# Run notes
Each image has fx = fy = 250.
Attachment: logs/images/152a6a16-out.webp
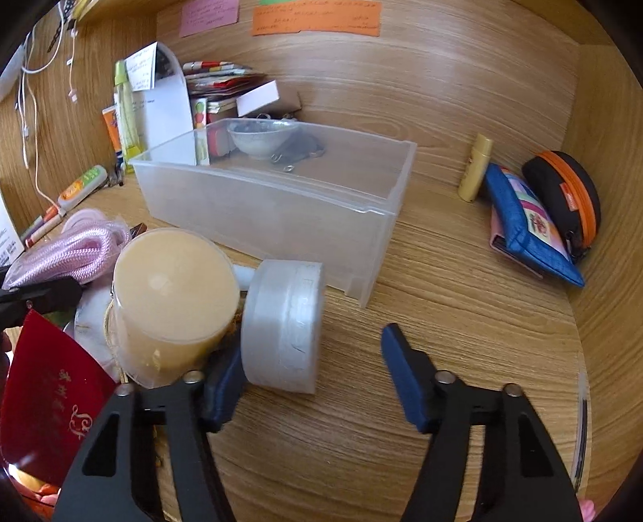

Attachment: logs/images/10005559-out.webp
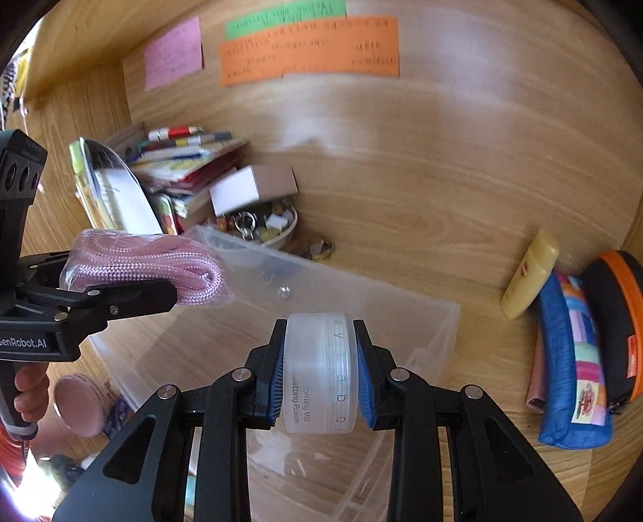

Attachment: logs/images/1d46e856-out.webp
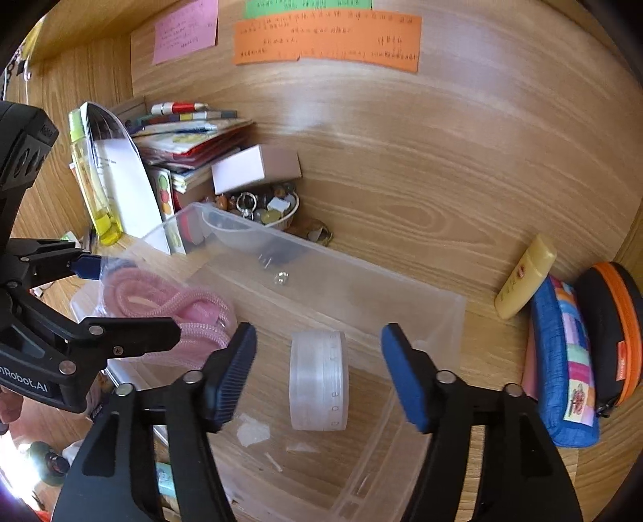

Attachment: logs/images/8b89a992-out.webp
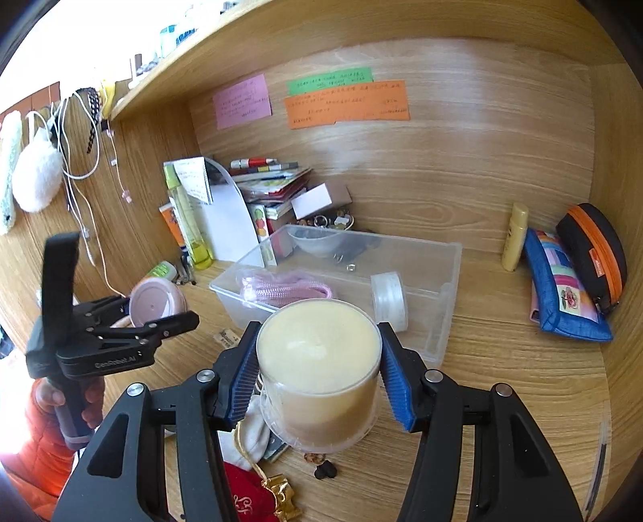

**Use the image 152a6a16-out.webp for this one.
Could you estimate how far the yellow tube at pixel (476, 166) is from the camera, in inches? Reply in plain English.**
That's 10.5 inches.

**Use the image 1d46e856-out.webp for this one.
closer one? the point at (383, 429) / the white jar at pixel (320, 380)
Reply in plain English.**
The white jar at pixel (320, 380) is closer to the camera.

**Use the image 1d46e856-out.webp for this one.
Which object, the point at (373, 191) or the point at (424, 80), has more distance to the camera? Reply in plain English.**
The point at (373, 191), it's more distant.

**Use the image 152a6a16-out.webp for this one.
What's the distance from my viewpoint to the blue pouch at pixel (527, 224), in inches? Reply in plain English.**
About 6.8 inches.

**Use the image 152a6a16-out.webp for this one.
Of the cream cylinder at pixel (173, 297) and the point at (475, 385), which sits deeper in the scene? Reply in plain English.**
The point at (475, 385) lies farther out.

